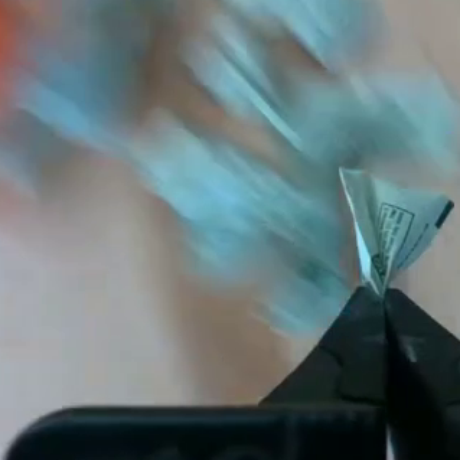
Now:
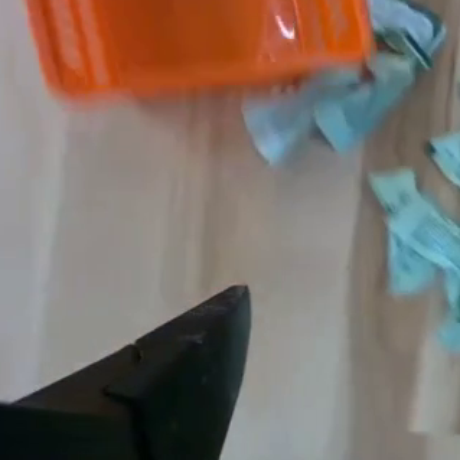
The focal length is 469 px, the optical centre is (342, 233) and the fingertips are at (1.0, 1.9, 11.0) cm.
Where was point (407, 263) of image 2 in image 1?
[212, 241]
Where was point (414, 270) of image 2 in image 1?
[221, 245]
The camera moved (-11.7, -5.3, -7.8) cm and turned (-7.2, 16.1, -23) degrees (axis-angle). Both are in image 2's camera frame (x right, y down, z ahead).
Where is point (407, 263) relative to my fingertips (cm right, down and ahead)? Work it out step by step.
Same point in image 1: (212, 241)
Lens distortion: small
Corrected for the turn = (212, 241) rotated by (7.2, -16.1, 23) degrees = (76, 92)
Parallax in x = 76 - 407 = -331 px
Pixels from centre = 76 - 342 = -266 px
Depth = (focal length * move right - pixels from centre * move ahead) / parallax = (469 * (-11.7) - (-266) * (-7.8)) / (-331) = (-5487.3 - 2074.8) / (-331) = -7562.1 / (-331) = 22.8 cm
Right of the camera = (x - centre x) * depth / focal length = (407 - 342) * 22.8 / 469 = 3.2 cm
Down from the camera = (y - centre y) * depth / focal length = (263 - 233) * 22.8 / 469 = 1.5 cm
From the fingertips = (right, down, depth) - fingertips = (3.2, 1.5, 22.8) - (1.0, 1.9, 11.0) = (2.2, -0.4, 11.8) cm
Between the fingers? no
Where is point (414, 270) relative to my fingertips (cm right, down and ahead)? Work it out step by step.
Same point in image 1: (221, 245)
Lens distortion: small
Corrected for the turn = (221, 245) rotated by (7.2, -16.1, 23) degrees = (85, 101)
Parallax in x = 85 - 414 = -329 px
Pixels from centre = 85 - 342 = -257 px
Depth = (focal length * move right - pixels from centre * move ahead) / parallax = (469 * (-11.7) - (-257) * (-7.8)) / (-329) = (-5487.3 - 2004.6) / (-329) = -7491.9 / (-329) = 22.8 cm
Right of the camera = (x - centre x) * depth / focal length = (414 - 342) * 22.8 / 469 = 3.5 cm
Down from the camera = (y - centre y) * depth / focal length = (270 - 233) * 22.8 / 469 = 1.8 cm
From the fingertips = (right, down, depth) - fingertips = (3.5, 1.8, 22.8) - (1.0, 1.9, 11.0) = (2.5, -0.1, 11.8) cm
Between the fingers? no
